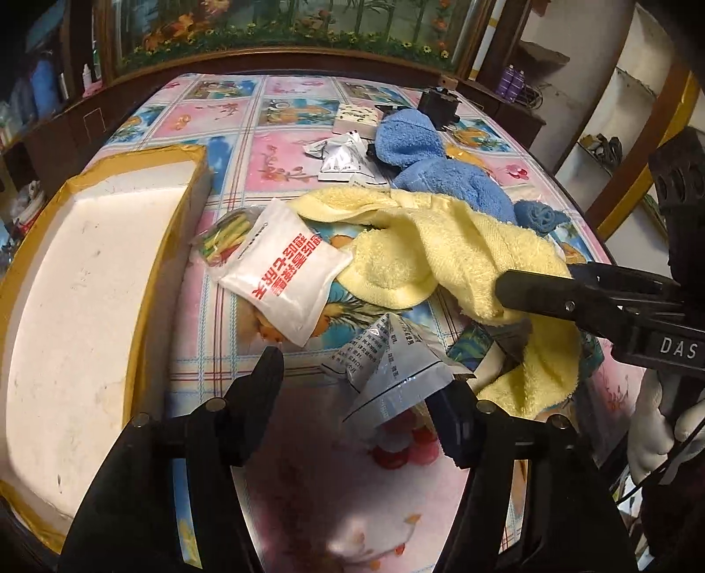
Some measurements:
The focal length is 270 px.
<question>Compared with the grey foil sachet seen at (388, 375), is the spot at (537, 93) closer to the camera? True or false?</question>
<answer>False.</answer>
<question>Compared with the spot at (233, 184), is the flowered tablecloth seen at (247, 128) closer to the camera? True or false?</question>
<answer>False.</answer>
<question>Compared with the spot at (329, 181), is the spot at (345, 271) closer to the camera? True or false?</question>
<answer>True.</answer>
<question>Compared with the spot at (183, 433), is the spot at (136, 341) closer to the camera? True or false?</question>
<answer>False.</answer>
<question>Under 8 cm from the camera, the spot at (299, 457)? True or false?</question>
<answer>False.</answer>
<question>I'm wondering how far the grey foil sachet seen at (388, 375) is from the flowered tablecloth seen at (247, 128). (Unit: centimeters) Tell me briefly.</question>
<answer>33.0 cm</answer>
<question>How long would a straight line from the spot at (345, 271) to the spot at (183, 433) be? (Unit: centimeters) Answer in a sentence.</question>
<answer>My estimate is 13.4 cm.</answer>
